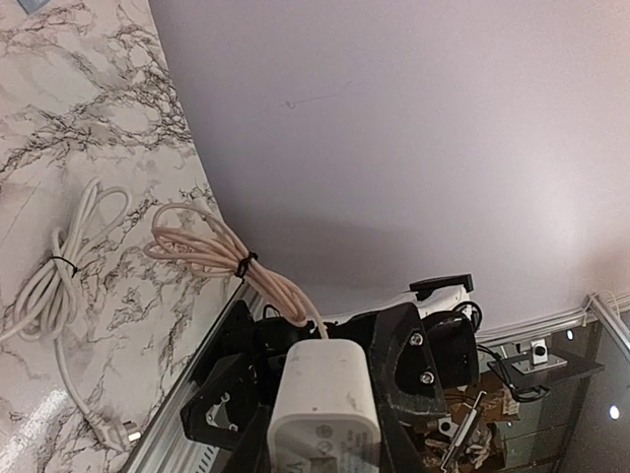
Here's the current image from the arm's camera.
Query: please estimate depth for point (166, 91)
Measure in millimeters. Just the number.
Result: 513
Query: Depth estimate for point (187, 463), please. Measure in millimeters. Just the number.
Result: 362
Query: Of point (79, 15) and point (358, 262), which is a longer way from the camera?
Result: point (358, 262)
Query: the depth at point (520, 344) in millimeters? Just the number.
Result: 662
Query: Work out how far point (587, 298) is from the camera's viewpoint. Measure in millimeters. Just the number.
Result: 611
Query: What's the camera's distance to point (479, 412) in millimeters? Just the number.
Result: 559
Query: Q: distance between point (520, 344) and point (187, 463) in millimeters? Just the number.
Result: 711
